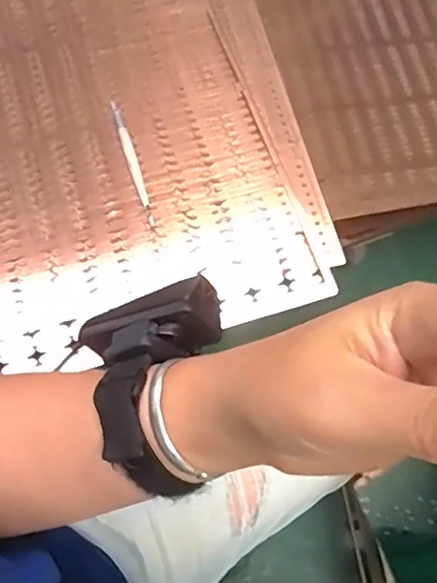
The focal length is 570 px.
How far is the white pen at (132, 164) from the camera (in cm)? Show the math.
Opposite edges: (112, 101), (154, 229)
True span parallel to the image plane ≈ 13.0 cm
Span in the image = sqrt((154 - 112)^2 + (229 - 101)^2) = 135 px
Distance from the camera = focal length * true span / span in the image = 570 * 13.0 / 135 = 54.9 cm
